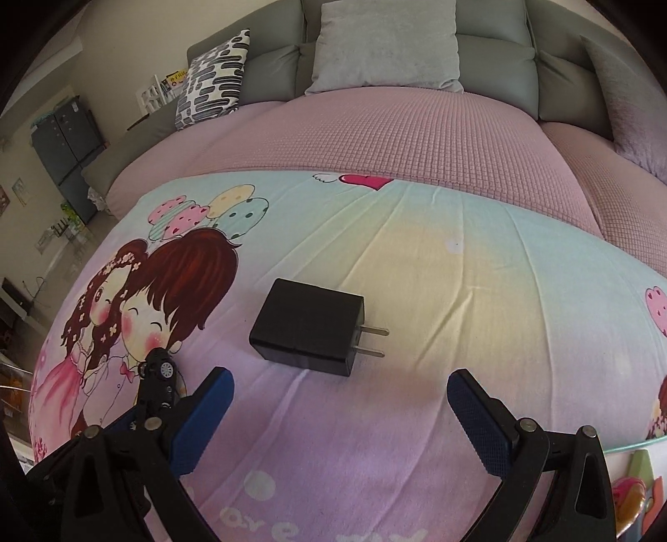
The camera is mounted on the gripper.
Q1. How far into the scene is the point at x=337, y=312, counting from the camera?
A1. 12.7cm.

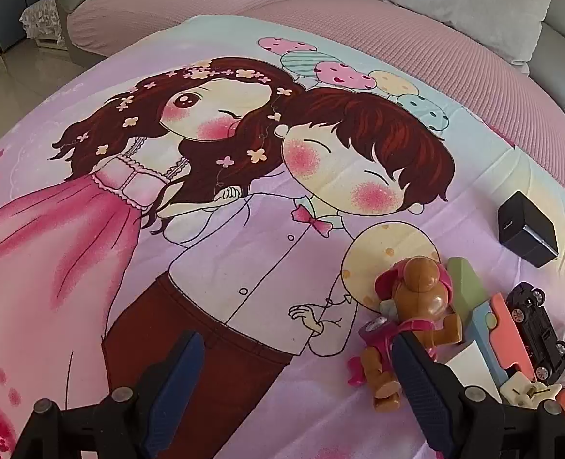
Q2. How far into the scene is the point at x=356, y=115, counting from the camera?
A2. 23.1cm.

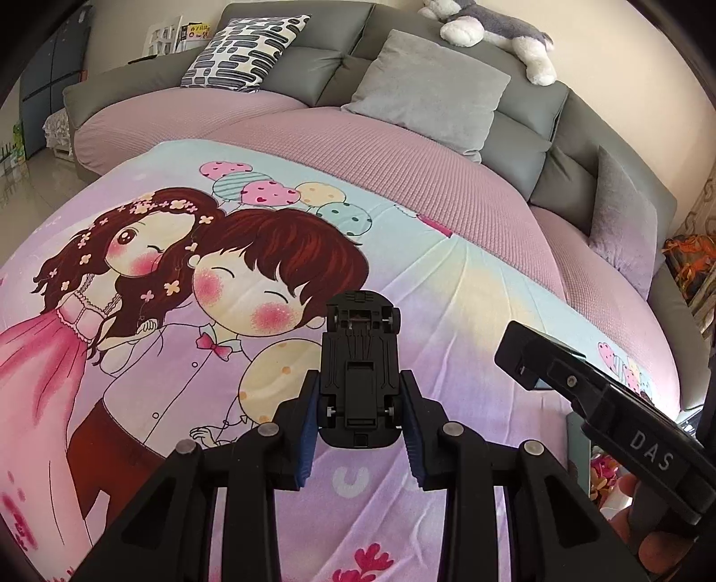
Q3. How far into the scene is the point at x=488, y=194, counting from the camera?
A3. 48.8cm.

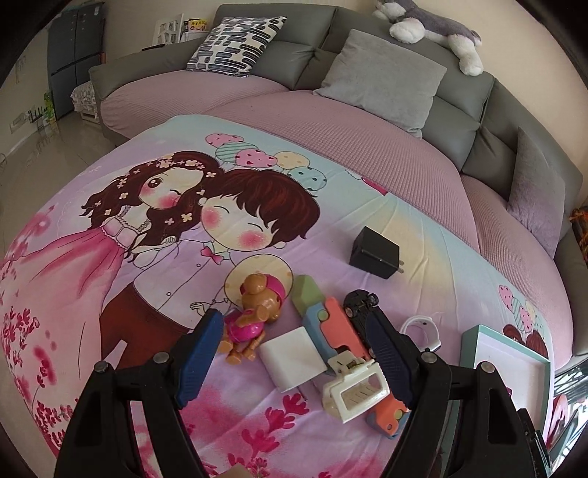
Q4. How far into the scene is the point at x=431, y=304, counting from the camera?
A4. 23.4cm.

